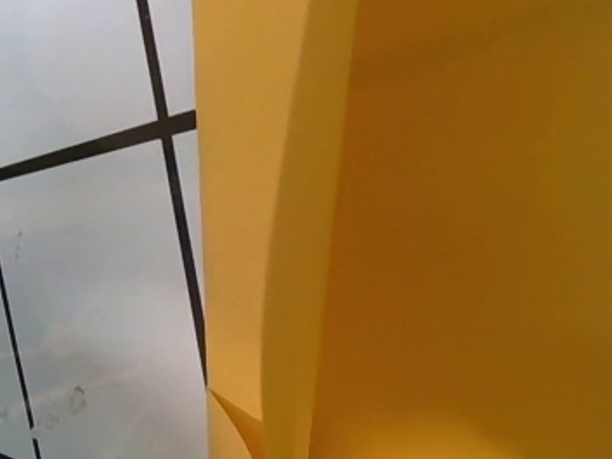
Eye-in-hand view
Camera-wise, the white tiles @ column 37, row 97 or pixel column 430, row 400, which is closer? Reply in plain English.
Between the white tiles @ column 37, row 97 and pixel column 430, row 400, the one that comes first in depth is pixel column 430, row 400.
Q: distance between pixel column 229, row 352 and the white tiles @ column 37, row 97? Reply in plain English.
The distance separating pixel column 229, row 352 and the white tiles @ column 37, row 97 is roughly 9.2 cm.
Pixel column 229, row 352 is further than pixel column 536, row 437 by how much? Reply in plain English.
The depth offset of pixel column 229, row 352 relative to pixel column 536, row 437 is 4.3 cm.
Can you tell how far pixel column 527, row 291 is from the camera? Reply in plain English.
Looking through the camera, pixel column 527, row 291 is about 9.7 cm away.
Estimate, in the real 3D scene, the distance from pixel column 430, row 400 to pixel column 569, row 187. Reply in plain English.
The straight-line distance between pixel column 430, row 400 and pixel column 569, row 187 is 4.1 cm.
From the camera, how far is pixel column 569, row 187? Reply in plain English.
Pixel column 569, row 187 appears at a camera distance of 9.1 cm.
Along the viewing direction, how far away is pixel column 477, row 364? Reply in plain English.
From the viewpoint of this photo, pixel column 477, row 364 is 10.4 cm away.
